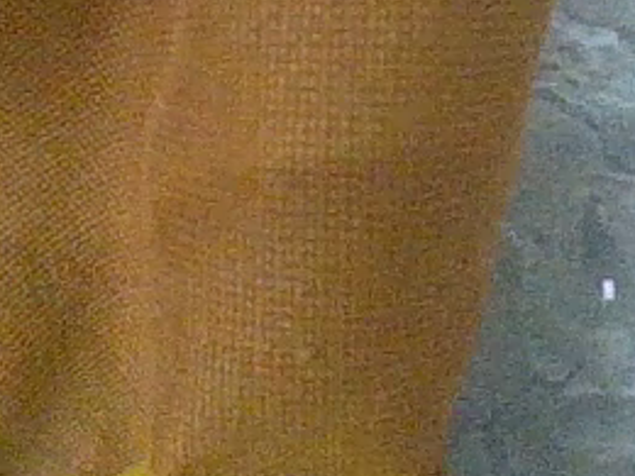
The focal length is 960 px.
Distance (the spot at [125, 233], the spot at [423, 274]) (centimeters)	4.1
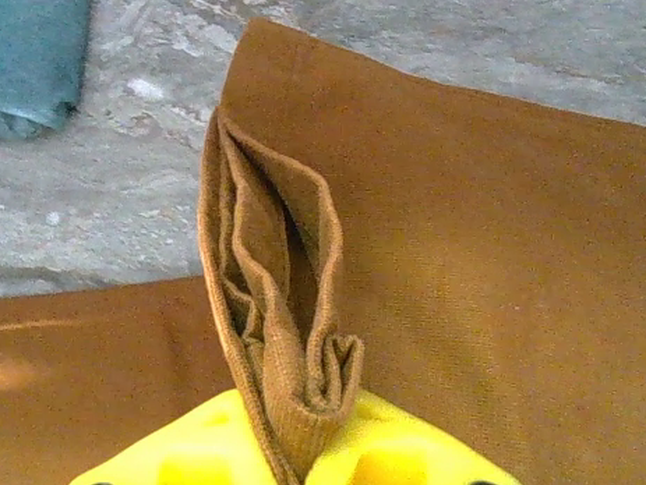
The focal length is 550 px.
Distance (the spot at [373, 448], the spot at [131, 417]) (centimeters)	27.9
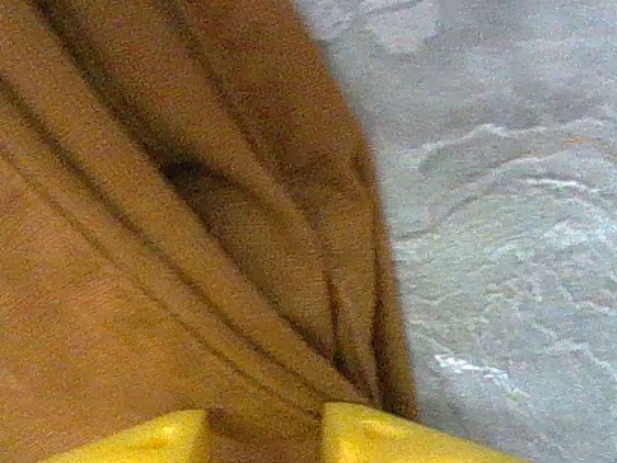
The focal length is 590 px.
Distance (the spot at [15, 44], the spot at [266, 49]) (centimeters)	4.2
